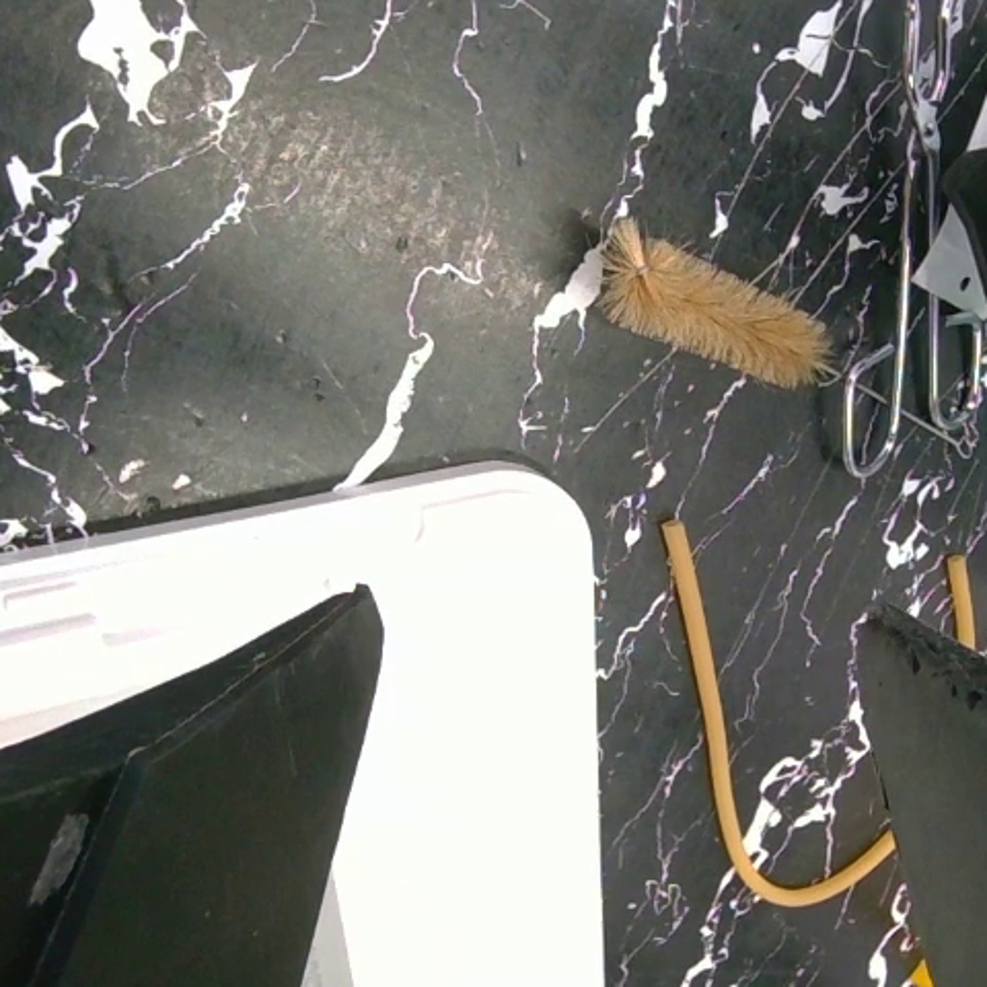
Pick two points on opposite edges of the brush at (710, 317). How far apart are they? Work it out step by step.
Actual span ≈ 2.5 cm
Edge pixels: (693, 352), (733, 276)
Span in pixels = √((733 - 693)² + (352 - 276)²) = 86 px
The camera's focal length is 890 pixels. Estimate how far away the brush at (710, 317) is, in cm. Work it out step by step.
Distance = focal length · actual span / span in pixels = 890 · 2.5 / 86 = 25.9 cm
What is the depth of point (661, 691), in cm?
33.1
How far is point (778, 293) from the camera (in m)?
0.297
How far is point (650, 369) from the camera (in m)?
0.282
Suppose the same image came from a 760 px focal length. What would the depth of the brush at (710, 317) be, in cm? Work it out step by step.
Distance = focal length · actual span / span in pixels = 760 · 2.5 / 86 = 22.1 cm
